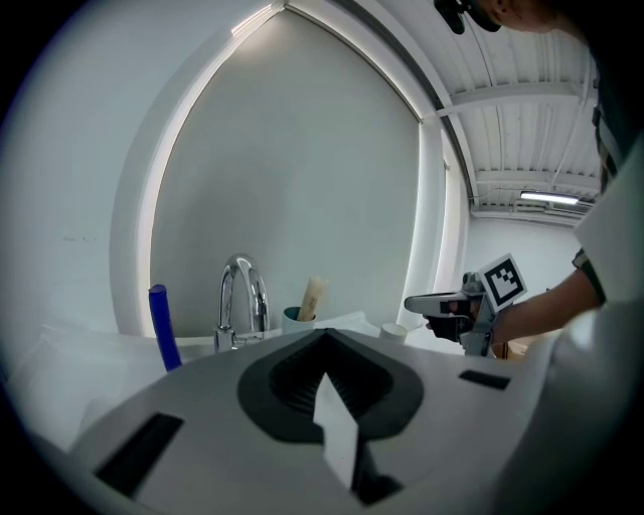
The point at (376, 121) has a depth from the camera of 70.3 cm.
The point at (255, 129) has a depth from the camera of 38.4 cm.
The point at (429, 220) has a depth from the camera of 103.4 cm.
The point at (441, 178) has a depth from the camera of 99.0 cm.
The point at (390, 186) has a depth from the camera of 83.3 cm.
The point at (418, 310) has a depth from the camera of 21.8 cm.
As the crow flies, the point at (418, 310) to the point at (441, 178) is 136.0 cm.
